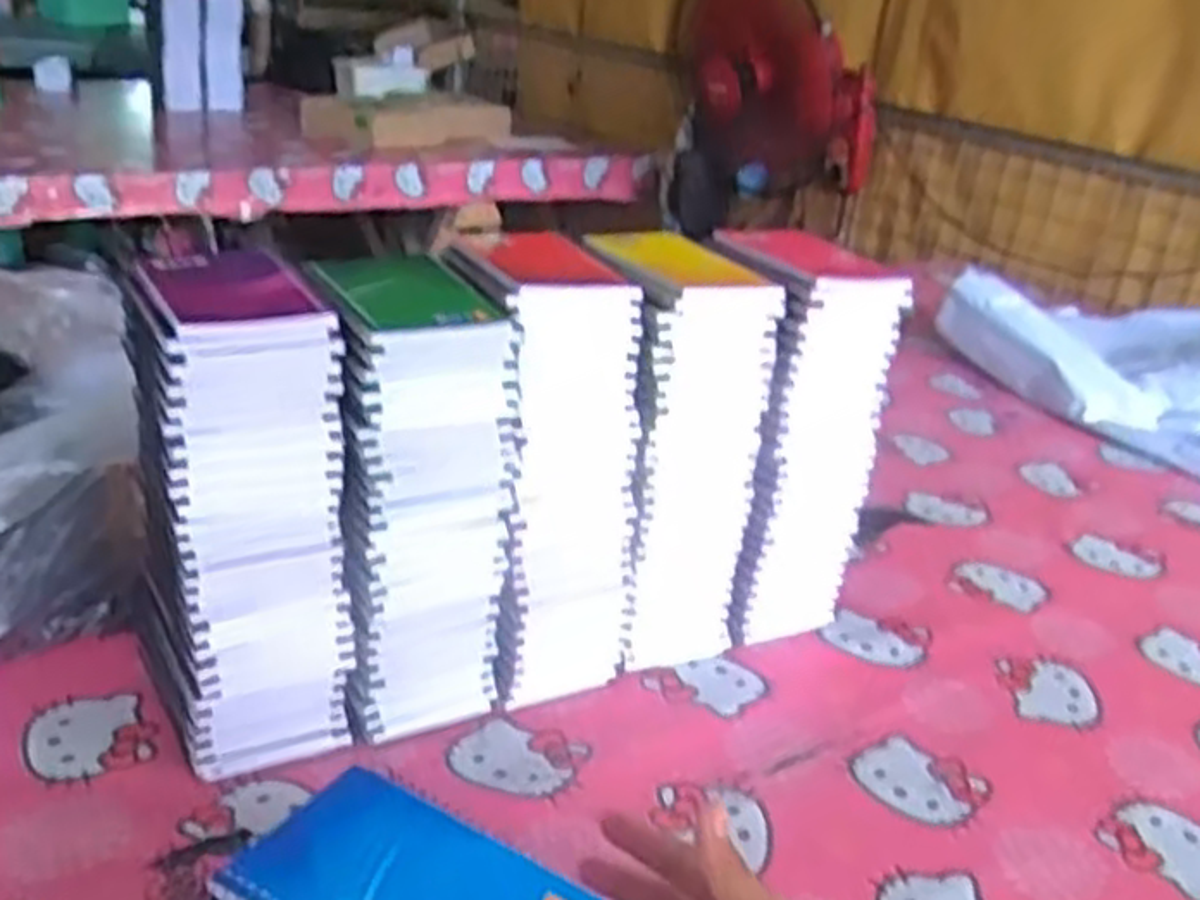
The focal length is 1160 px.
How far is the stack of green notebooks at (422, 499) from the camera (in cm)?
71.4
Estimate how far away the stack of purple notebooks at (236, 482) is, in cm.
69.8
